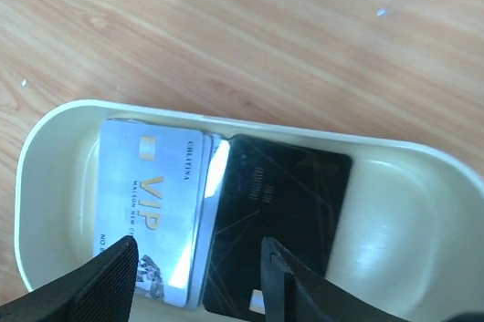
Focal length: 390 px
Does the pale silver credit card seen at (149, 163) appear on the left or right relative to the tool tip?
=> left
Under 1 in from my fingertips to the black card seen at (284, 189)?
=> No
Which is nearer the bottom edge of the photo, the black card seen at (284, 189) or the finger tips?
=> The finger tips
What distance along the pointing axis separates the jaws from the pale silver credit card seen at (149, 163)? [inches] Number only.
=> 2
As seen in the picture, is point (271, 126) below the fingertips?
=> No
